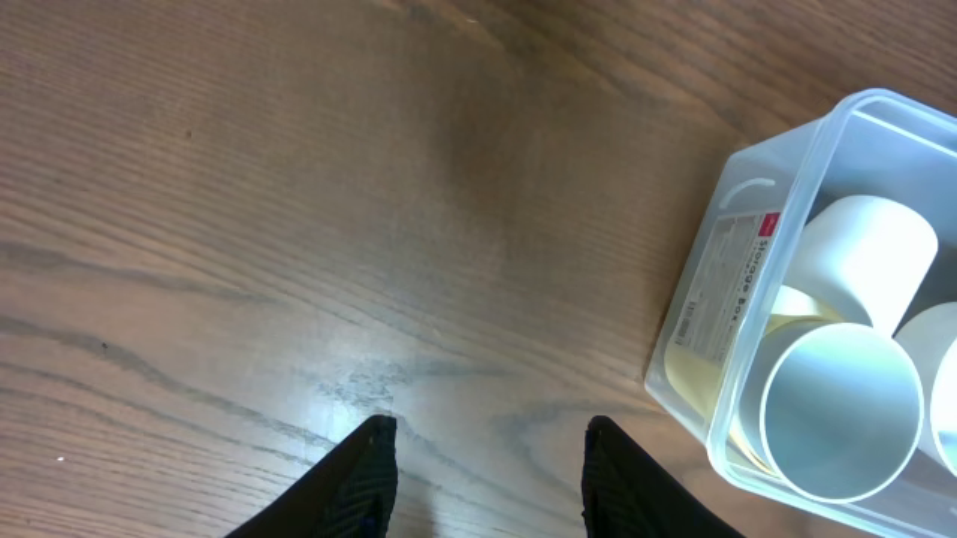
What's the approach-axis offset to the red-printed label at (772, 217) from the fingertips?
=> approximately 0.141 m
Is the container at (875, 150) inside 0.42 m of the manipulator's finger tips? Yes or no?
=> yes
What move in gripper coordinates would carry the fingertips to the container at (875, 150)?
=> 0.192 m right, 0.023 m up and 0.166 m forward
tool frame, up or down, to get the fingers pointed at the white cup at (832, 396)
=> down
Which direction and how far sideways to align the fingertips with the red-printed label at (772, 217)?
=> 0.134 m right
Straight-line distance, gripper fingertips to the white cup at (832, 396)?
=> approximately 0.205 m
